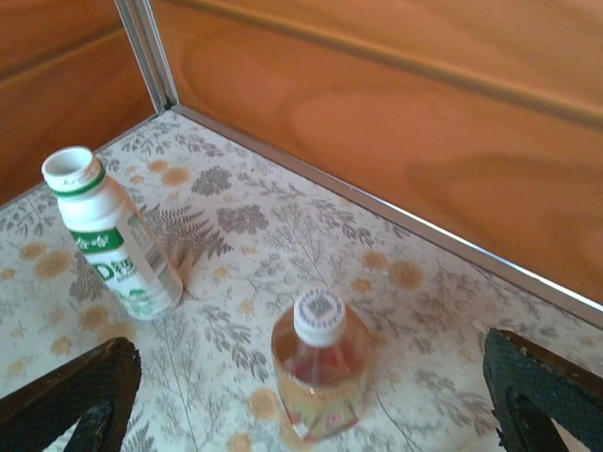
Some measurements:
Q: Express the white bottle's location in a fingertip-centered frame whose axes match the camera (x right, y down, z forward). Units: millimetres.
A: (-157, -31, 197)
